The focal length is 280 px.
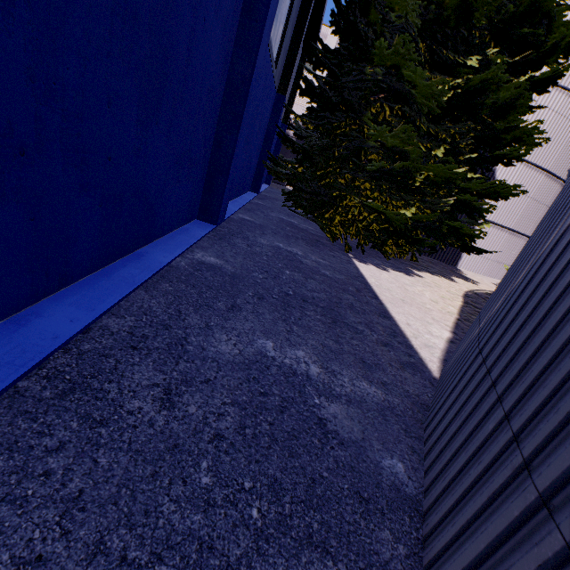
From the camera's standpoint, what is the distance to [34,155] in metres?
2.08

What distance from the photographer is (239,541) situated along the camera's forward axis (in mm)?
1518

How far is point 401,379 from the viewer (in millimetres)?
3492

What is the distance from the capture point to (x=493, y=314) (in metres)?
2.71

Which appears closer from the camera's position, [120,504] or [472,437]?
[120,504]

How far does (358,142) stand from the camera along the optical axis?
8023 mm

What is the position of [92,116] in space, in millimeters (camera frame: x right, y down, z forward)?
(-1707, -1494, 2523)

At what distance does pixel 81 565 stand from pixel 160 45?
14.5ft

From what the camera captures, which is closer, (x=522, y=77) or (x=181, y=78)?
(x=181, y=78)

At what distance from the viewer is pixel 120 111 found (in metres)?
2.89

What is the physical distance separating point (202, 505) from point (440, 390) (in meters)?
2.66

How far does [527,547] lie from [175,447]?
1.83 metres

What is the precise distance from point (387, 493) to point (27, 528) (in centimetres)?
210

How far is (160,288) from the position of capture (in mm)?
3604

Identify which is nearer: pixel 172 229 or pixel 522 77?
pixel 172 229

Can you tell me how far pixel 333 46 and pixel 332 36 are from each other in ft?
2.76

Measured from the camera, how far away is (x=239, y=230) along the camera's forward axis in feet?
24.8

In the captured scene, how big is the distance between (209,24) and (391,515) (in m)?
6.27

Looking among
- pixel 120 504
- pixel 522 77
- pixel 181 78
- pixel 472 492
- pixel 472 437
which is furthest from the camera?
pixel 522 77

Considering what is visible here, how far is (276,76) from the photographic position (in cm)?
1270

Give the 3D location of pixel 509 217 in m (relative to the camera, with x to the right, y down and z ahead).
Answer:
(12.00, -3.59, 15.20)

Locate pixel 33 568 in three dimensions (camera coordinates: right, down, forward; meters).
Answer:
(-1.06, 1.20, 1.21)

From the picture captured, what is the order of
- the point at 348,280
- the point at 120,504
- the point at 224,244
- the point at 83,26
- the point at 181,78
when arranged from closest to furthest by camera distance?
the point at 120,504 → the point at 83,26 → the point at 181,78 → the point at 224,244 → the point at 348,280
